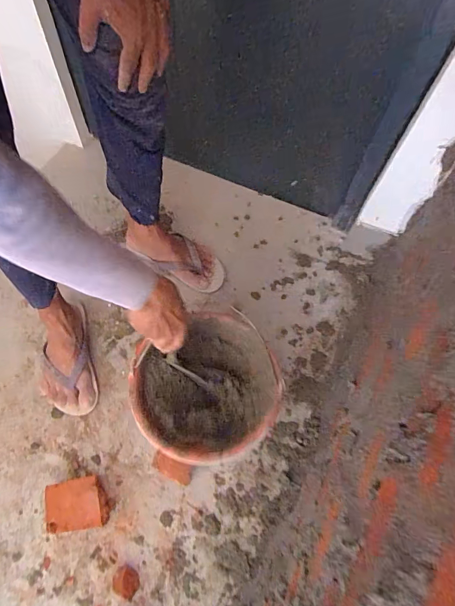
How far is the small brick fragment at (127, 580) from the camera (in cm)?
60.1
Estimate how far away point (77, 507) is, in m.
0.62
